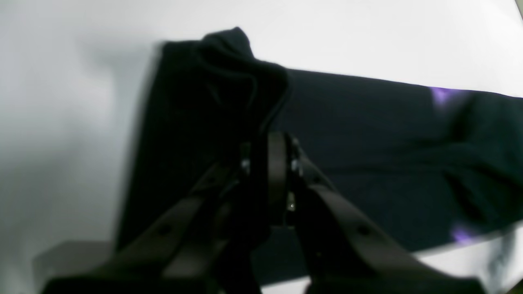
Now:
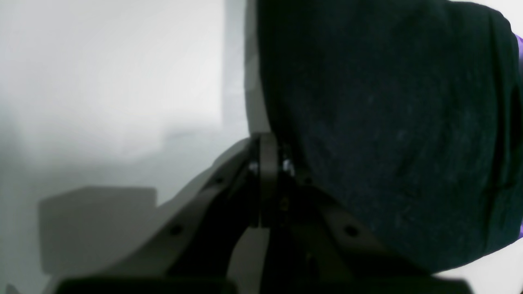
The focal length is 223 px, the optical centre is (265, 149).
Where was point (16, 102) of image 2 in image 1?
[107, 148]
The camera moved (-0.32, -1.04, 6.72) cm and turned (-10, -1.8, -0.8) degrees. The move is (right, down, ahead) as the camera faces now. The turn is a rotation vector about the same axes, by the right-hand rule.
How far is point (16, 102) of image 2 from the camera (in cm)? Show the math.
Match in image 1: (107, 148)
Lens distortion: too large to triangulate
Estimated depth ≈ 9.1 cm
